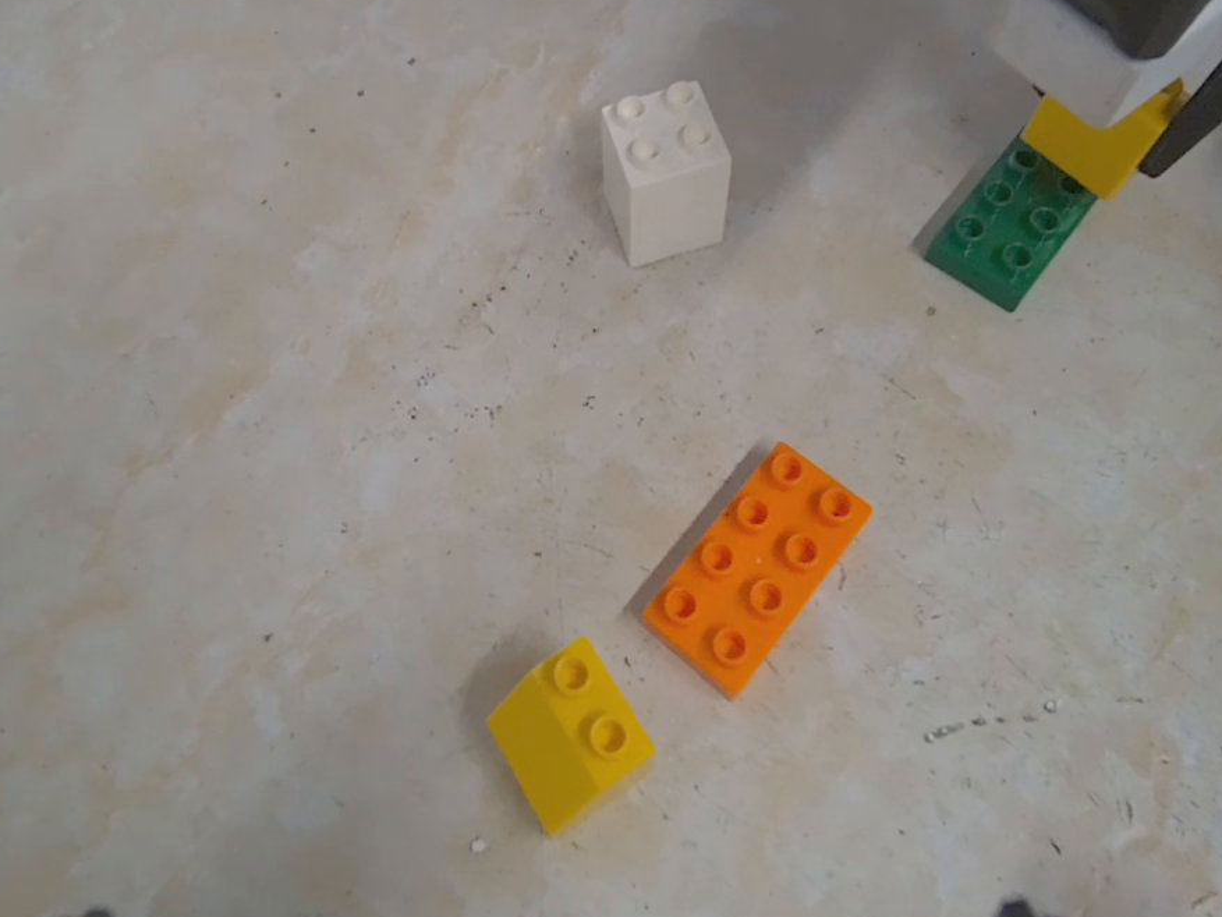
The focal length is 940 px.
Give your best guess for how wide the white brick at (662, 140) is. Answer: Close to 3.7 cm.
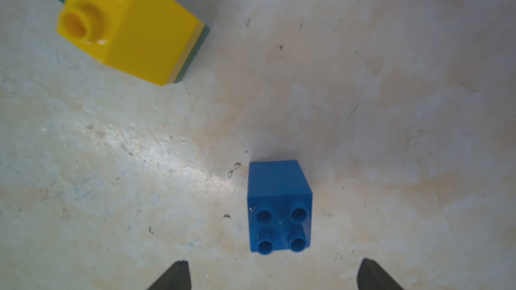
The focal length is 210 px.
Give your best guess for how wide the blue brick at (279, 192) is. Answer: Close to 3.0 cm.
